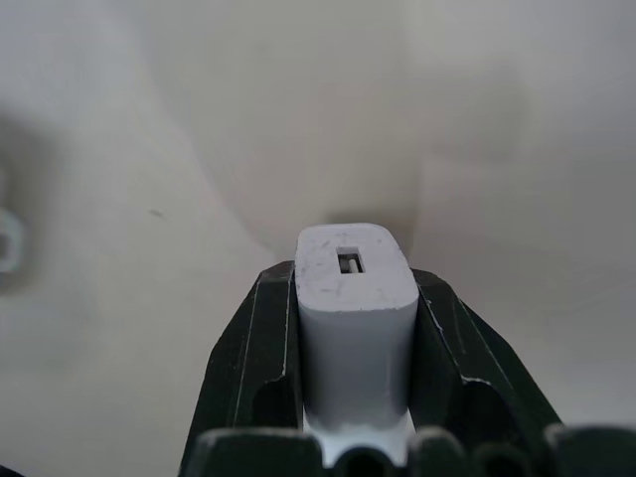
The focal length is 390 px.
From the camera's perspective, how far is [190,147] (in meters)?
0.108

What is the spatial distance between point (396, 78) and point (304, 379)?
0.072 meters

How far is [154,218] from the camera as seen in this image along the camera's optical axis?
0.118 metres

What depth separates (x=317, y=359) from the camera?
72mm

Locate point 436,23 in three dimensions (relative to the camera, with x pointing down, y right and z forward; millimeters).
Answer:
(-49, 28, 89)

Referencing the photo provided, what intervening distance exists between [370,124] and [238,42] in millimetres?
38

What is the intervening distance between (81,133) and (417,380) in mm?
109

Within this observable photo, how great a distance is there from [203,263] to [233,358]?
0.210 feet

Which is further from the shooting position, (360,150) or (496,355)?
(360,150)

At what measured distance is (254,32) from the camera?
9.4 cm

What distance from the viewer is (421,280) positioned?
80mm

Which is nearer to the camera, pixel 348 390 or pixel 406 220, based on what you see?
pixel 348 390

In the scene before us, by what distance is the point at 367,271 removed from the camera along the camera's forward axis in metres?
0.078

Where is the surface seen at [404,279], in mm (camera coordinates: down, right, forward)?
(8, 18, 75)

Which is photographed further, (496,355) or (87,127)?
(87,127)

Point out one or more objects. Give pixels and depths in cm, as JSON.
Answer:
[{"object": "white charger", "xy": [357, 283], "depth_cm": 7.4}]

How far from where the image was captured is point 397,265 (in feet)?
0.259

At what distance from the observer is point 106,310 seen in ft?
0.442
